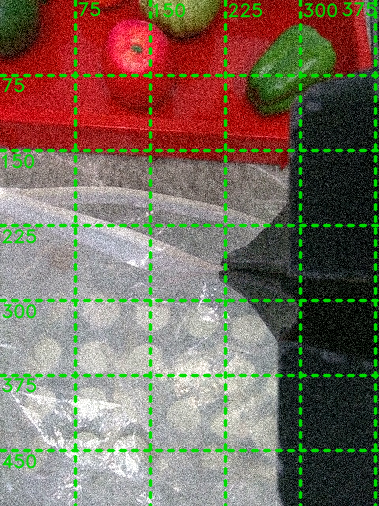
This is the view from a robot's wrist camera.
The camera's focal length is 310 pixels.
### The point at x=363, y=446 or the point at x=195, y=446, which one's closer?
point at x=363, y=446

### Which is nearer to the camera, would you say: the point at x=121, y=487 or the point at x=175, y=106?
point at x=121, y=487

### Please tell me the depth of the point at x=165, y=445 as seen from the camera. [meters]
0.281

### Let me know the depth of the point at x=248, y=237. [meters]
0.333

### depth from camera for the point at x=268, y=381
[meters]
0.302

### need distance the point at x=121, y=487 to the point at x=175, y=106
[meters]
0.389

